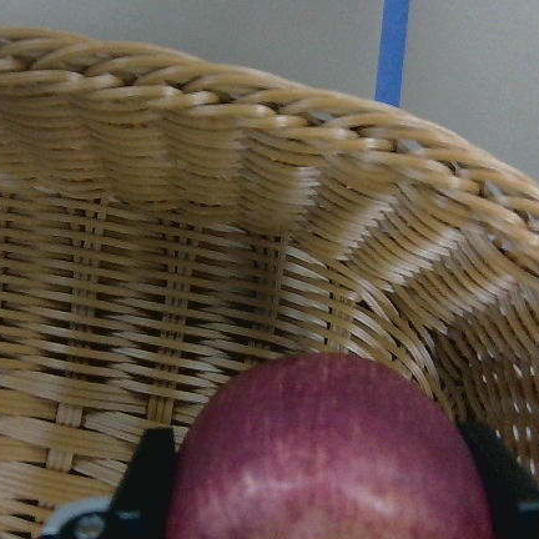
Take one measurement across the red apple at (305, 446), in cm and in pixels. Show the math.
True size ≈ 6.7 cm
Edge pixels: (181, 446), (467, 446)
Size in pixels = 467 - 181 = 286 px
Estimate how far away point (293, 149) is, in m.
0.159
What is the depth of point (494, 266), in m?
0.171
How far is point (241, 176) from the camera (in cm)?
17.8
